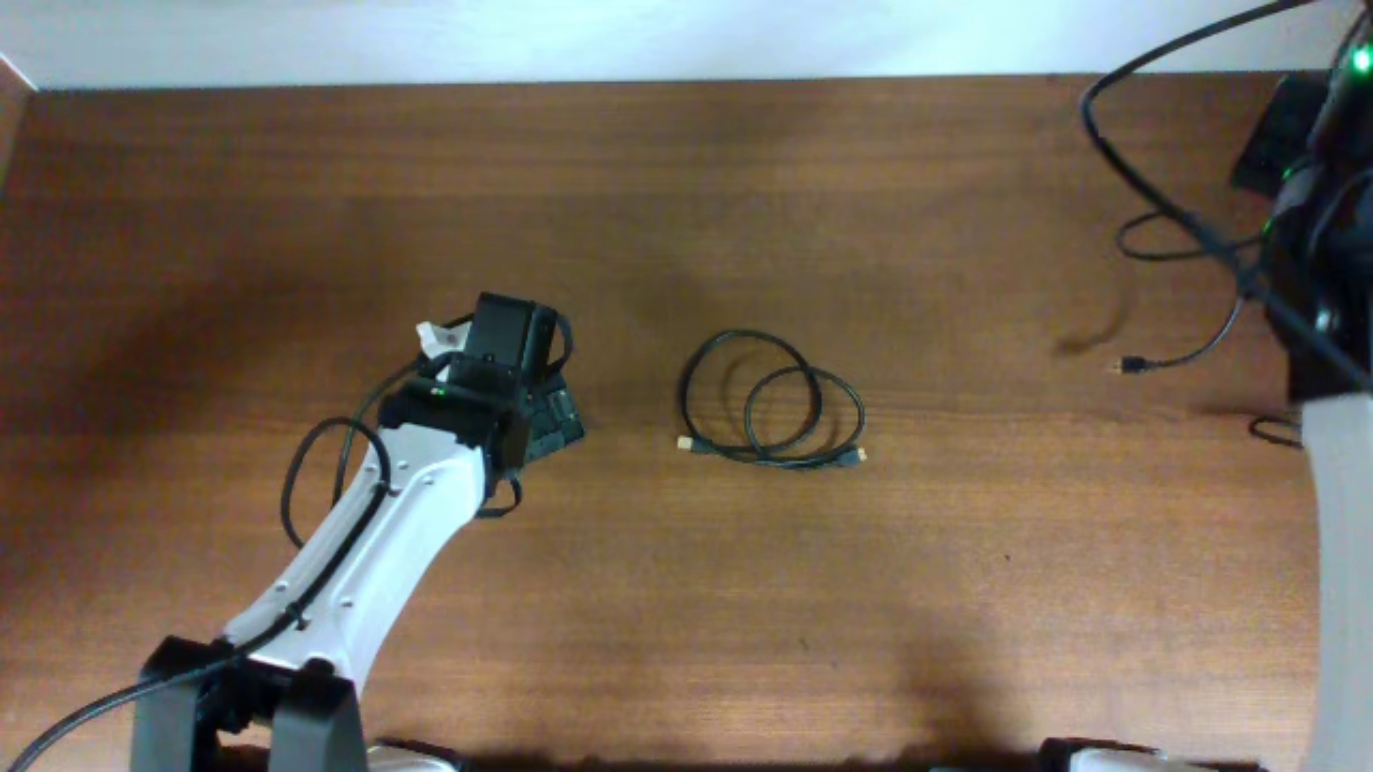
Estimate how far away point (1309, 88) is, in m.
0.519
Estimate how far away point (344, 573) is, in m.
0.486
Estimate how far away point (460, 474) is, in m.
0.566
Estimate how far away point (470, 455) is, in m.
0.574
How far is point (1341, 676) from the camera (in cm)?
40.5
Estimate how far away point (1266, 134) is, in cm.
54.2
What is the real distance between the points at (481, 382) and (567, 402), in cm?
15.6
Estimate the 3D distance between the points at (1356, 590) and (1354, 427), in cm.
6.7
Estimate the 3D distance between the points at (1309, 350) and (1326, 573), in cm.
9.7
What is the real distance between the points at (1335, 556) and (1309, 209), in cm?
15.9
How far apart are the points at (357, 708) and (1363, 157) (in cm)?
50.7
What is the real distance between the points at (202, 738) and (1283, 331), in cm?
53.0
